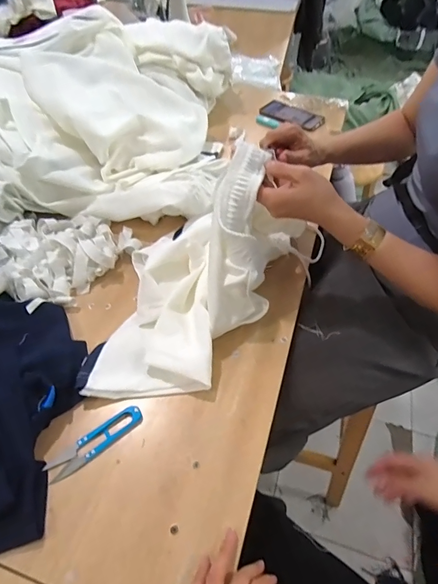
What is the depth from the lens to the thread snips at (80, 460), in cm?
43.6
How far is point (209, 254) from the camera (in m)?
0.444
